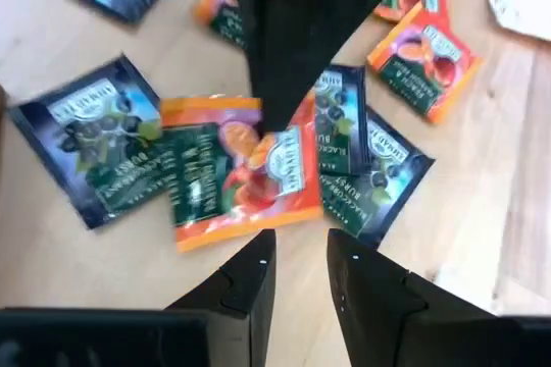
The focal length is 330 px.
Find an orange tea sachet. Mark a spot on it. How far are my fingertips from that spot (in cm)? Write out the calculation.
Where the fingertips would meet: pixel (292, 245), depth ≈ 11.0 cm
Orange tea sachet: pixel (424, 62), depth ≈ 22.9 cm
Ahead = object depth − fingertip depth = 22.9 − 11.0 = 11.9 cm
Right of the fingertips ≈ 10.4 cm
Down from the fingertips ≈ -10.7 cm
Total distance = √(ahead² + right² + down²) = √(11.9² + 10.4² + (-10.7)²) = 19.1 cm
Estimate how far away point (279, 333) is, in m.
0.16
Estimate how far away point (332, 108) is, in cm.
19.7
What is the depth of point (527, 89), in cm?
25.3
